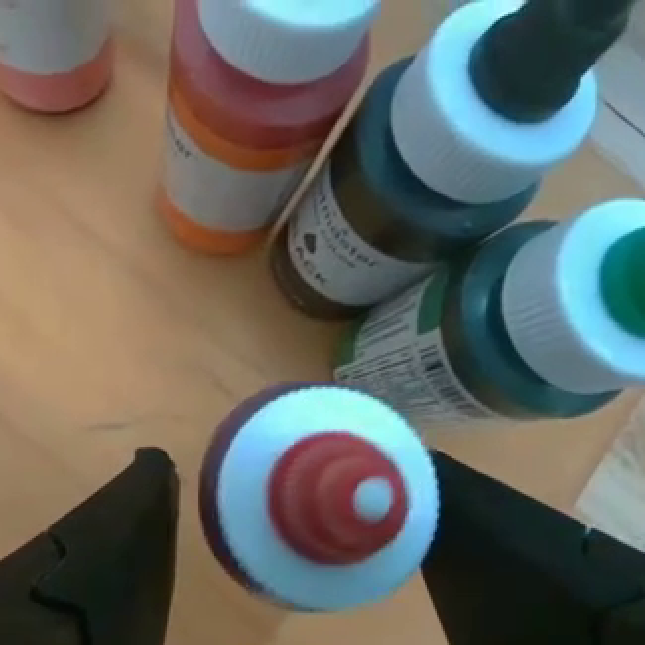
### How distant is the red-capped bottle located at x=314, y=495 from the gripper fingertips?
approx. 1.5in

